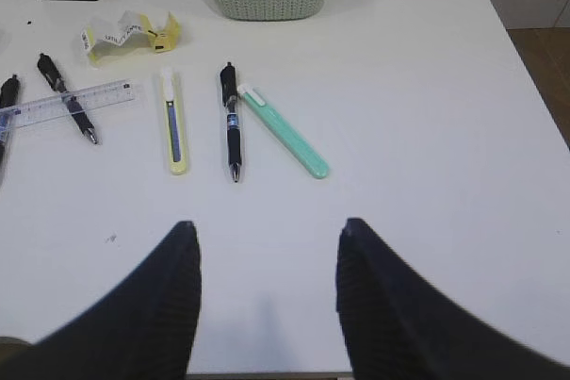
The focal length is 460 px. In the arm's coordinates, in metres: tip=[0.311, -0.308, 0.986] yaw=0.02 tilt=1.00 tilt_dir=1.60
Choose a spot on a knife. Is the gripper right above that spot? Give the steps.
Knife: pixel (175, 122)
Spot straight below the gripper: (264, 355)
Error right in the image: about -0.079 m
Error up in the image: about 0.199 m
Image right, in the arm's axes = (cos(yaw), sin(yaw)) = (cos(0.02), sin(0.02)) = (1.000, 0.020)
Image up, in the arm's axes = (-sin(yaw), cos(yaw)) = (-0.020, 1.000)
Move = error right * image right + error up * image up = -0.079 * (1.000, 0.020) + 0.199 * (-0.020, 1.000) = (-0.083, 0.197) m
Target = tip + move = (0.311, -0.308) + (-0.083, 0.197) = (0.228, -0.111) m
Length of the move = sqrt((-0.083)^2 + 0.197^2) = 0.214 m
Lined up (within 0.02 m)? 0.214 >= 0.02, so no
